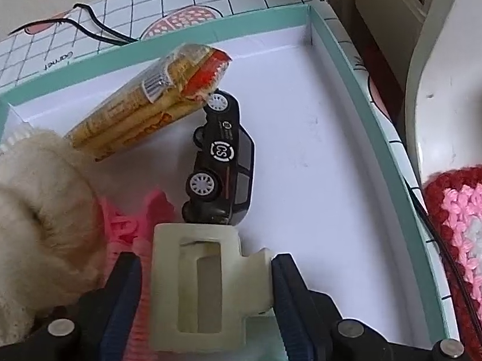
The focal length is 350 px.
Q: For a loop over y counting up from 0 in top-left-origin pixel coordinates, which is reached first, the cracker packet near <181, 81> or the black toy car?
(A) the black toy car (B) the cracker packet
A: B
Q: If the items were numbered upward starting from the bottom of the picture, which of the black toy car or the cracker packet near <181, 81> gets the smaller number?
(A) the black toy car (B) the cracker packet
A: A
